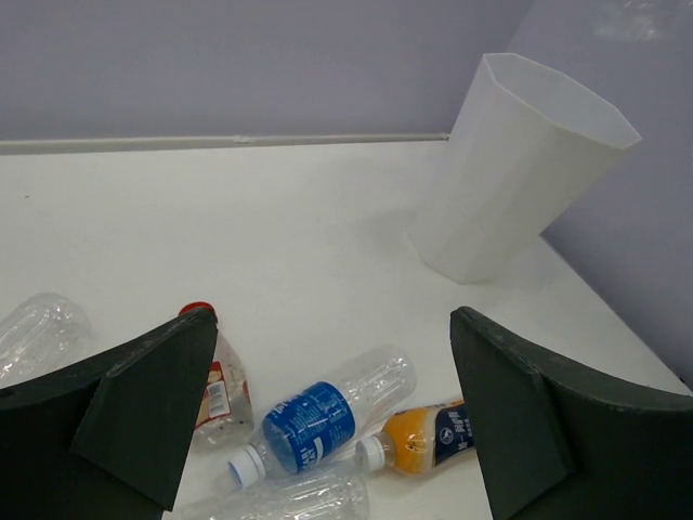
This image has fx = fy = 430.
### Please identify which of point (x=49, y=167) and the red-capped bottle is nearest the camera.
red-capped bottle

### how far is point (x=270, y=139) from point (x=83, y=347) in real life
[metres] No need to be exact. Number only.
0.50

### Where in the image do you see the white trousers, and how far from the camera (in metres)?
not in frame

